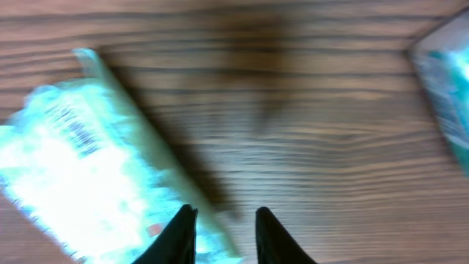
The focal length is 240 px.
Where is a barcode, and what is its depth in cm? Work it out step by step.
Location: (67, 121)
Endpoints: (57, 104), (91, 152)
Apparent size = √((91 − 57)² + (152 − 104)²) = 59 px
Physical size ≈ 2.3 cm
Distance from the camera = focal length × physical size ÷ apparent size = 240 × 2.3 ÷ 59 = 9.4 cm
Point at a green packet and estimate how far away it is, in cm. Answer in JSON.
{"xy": [95, 182], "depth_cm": 10.2}
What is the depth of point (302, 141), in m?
0.12
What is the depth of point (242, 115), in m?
0.11
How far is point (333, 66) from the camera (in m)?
0.10
